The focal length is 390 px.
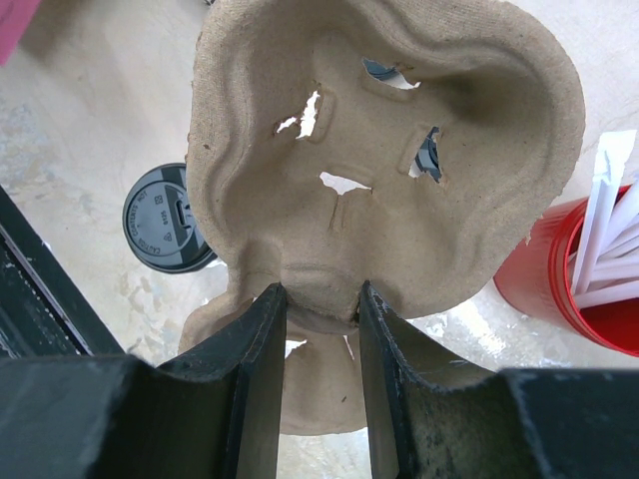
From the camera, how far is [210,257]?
1.000ft

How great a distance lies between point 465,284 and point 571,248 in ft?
0.634

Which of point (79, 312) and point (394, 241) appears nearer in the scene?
point (394, 241)

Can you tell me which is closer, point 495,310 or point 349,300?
point 349,300

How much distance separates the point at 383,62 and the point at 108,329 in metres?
0.441

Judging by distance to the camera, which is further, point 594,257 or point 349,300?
point 594,257

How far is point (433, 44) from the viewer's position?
92 mm

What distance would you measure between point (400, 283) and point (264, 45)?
90mm

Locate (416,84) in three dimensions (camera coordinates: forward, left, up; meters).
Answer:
(0.128, -0.029, 0.053)

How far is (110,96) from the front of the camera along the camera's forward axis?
1.455ft

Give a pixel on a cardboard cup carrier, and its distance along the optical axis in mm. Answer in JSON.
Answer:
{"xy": [398, 151], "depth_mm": 147}

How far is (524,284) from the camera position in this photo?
305mm

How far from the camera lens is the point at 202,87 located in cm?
9.9

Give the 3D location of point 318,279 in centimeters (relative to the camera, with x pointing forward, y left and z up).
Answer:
(13.7, 0.3, -1.2)

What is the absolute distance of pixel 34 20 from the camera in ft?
1.503

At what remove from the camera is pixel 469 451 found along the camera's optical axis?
4.1cm

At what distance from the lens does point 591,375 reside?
0.033 meters

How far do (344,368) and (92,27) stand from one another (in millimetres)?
494
